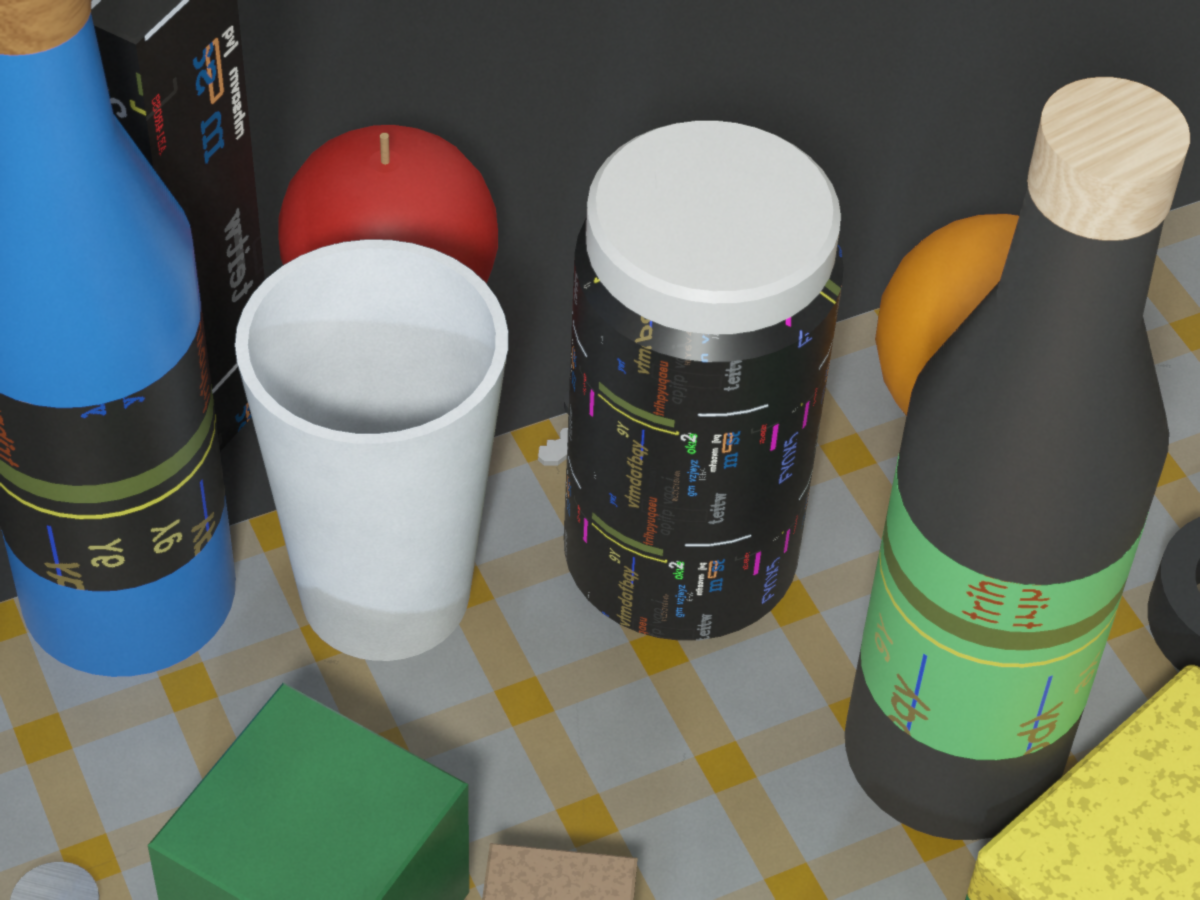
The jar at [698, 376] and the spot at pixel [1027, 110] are 280 mm apart.
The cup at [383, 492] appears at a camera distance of 640 mm.
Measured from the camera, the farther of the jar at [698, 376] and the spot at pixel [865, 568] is the spot at pixel [865, 568].
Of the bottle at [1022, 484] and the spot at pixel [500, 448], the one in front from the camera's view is the bottle at [1022, 484].
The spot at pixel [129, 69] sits 628 mm from the camera.
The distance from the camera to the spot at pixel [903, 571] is 617 mm.
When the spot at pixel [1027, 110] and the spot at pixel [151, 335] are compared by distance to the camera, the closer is the spot at pixel [151, 335].
